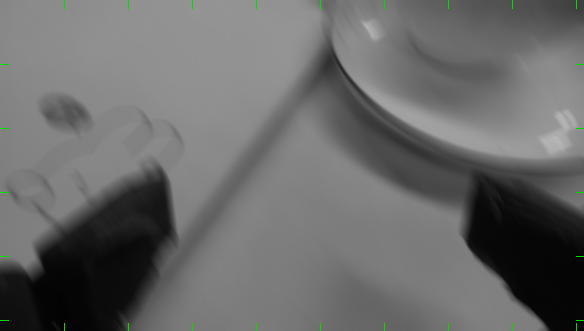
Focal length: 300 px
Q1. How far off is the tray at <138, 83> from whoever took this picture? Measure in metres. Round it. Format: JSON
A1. {"value_m": 0.19}

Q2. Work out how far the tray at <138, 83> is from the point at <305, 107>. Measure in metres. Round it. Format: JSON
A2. {"value_m": 0.11}

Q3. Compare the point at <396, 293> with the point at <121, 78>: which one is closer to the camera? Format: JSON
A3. {"value": "point at <396, 293>"}

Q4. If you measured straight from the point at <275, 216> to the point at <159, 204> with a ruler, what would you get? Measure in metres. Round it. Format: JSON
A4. {"value_m": 0.07}

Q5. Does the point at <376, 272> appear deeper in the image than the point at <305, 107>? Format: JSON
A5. {"value": false}

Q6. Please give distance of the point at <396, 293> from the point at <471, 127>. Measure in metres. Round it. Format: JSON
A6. {"value_m": 0.11}

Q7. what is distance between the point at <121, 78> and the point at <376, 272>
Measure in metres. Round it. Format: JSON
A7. {"value_m": 0.19}

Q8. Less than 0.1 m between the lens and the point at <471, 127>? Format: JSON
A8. {"value": false}

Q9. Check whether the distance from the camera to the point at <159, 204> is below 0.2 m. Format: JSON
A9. {"value": true}

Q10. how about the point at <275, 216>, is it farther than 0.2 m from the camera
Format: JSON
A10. {"value": false}

